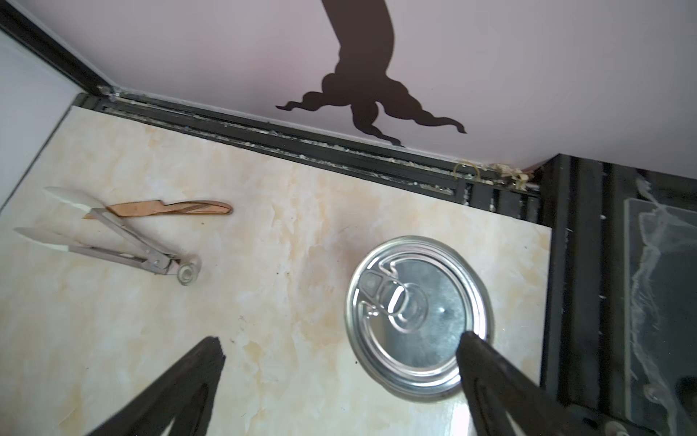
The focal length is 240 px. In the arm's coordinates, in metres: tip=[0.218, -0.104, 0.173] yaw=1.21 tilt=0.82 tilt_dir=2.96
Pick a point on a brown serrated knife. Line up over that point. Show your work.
Brown serrated knife: pixel (199, 206)
Where the gripper would land: (353, 328)
Error right in the image ≈ -0.202 m
Error up in the image ≈ 0.119 m
Image right, in the arm's axes = (cos(yaw), sin(yaw)) = (cos(1.21), sin(1.21)) = (0.353, 0.936)
Image up, in the arm's axes = (-sin(yaw), cos(yaw)) = (-0.936, 0.353)
Move = error right · image right + error up · image up = -0.202 · (0.353, 0.936) + 0.119 · (-0.936, 0.353) = (-0.183, -0.147) m
New position = tip + move = (0.218, -0.104) + (-0.183, -0.147) = (0.035, -0.251) m
Distance to move = √((-0.183)² + (-0.147)²) = 0.235 m
Lined up to begin with (within 0.02 m)? 0.235 ≥ 0.02, so no
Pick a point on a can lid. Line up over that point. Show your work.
Can lid: pixel (417, 293)
Where the gripper would land: (353, 328)
Error right in the image ≈ 0.040 m
Error up in the image ≈ 0.019 m
Image right, in the arm's axes = (cos(yaw), sin(yaw)) = (cos(1.21), sin(1.21)) = (0.353, 0.936)
Image up, in the arm's axes = (-sin(yaw), cos(yaw)) = (-0.936, 0.353)
Move = error right · image right + error up · image up = 0.040 · (0.353, 0.936) + 0.019 · (-0.936, 0.353) = (-0.004, 0.044) m
New position = tip + move = (0.218, -0.104) + (-0.004, 0.044) = (0.214, -0.060) m
Distance to move = √((-0.004)² + 0.044²) = 0.044 m
Lined up to begin with (within 0.02 m)? 0.044 ≥ 0.02, so no
